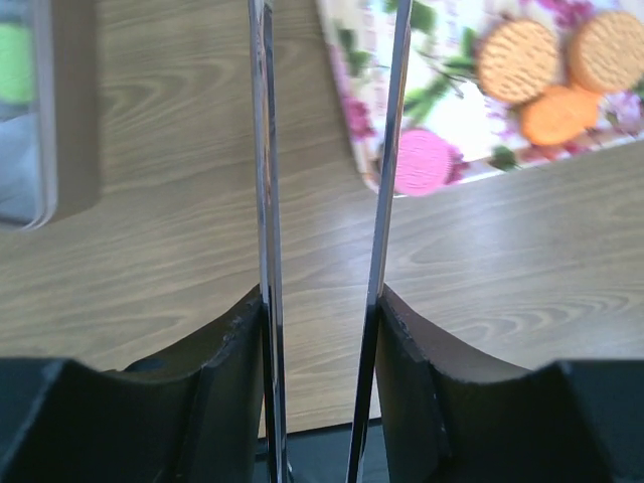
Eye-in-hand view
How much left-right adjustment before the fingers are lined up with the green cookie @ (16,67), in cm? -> Estimate: 18.3 cm left.
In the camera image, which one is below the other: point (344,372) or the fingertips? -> In the camera image, point (344,372) is below the fingertips.
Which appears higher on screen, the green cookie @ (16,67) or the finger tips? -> The green cookie @ (16,67) is higher in the picture.
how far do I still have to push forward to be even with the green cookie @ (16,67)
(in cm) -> Looks like 15.0 cm.
